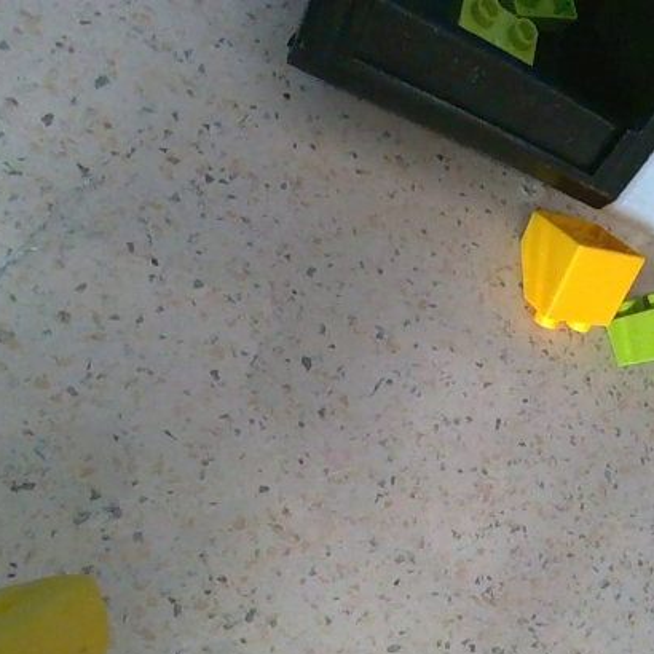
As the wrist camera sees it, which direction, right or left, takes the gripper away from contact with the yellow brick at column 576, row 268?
left

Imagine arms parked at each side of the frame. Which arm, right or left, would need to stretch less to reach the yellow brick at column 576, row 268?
right

